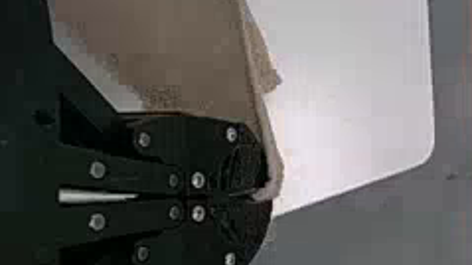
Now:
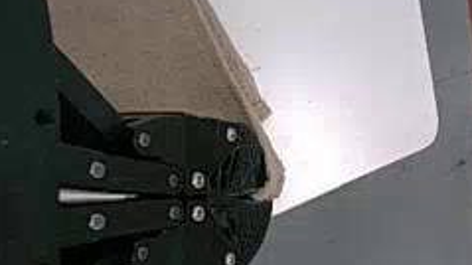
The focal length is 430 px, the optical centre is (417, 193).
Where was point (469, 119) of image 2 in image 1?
[462, 136]
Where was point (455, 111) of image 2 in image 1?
[450, 127]
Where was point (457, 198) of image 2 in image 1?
[443, 212]
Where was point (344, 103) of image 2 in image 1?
[350, 116]
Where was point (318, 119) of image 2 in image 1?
[325, 129]
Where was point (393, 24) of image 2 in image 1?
[404, 45]
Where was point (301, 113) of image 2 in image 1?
[309, 122]
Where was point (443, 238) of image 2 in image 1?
[426, 250]
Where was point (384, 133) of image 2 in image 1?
[384, 147]
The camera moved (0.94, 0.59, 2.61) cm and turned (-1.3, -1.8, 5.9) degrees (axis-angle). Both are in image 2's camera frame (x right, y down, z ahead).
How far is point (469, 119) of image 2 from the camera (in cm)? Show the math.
Match in image 1: (462, 136)
Lens distortion: small
With the camera's turn undone = (462, 136) rotated by (1.3, 1.8, -5.9) degrees = (469, 121)
Disparity in y = 121 − 119 = 2 px, too small to triangulate
Depth by eye ≈ 224.0 cm
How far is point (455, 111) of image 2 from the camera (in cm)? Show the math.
Match in image 1: (450, 127)
Lens distortion: small
With the camera's turn undone = (450, 127) rotated by (1.3, 1.8, -5.9) degrees = (456, 113)
Disparity in y = 113 − 111 = 2 px, too small to triangulate
Depth by eye ≈ 212.1 cm
